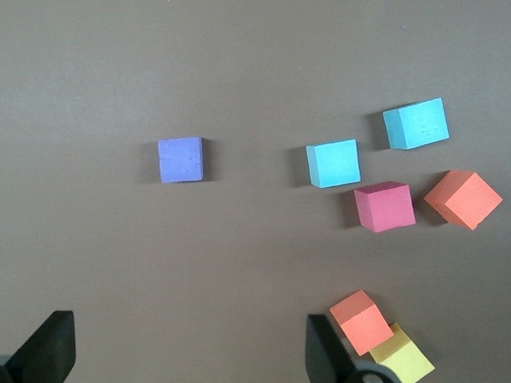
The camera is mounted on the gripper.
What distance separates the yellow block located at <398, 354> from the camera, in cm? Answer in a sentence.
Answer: The yellow block located at <398, 354> is at a depth of 59.1 centimeters.
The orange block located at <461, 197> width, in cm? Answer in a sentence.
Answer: The orange block located at <461, 197> is approximately 8.0 centimeters in width.
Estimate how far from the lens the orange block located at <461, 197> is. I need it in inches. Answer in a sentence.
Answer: The orange block located at <461, 197> is at a depth of 22.3 inches.
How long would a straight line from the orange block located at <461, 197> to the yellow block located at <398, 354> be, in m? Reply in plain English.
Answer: Straight-line distance, the orange block located at <461, 197> to the yellow block located at <398, 354>: 0.252 meters.
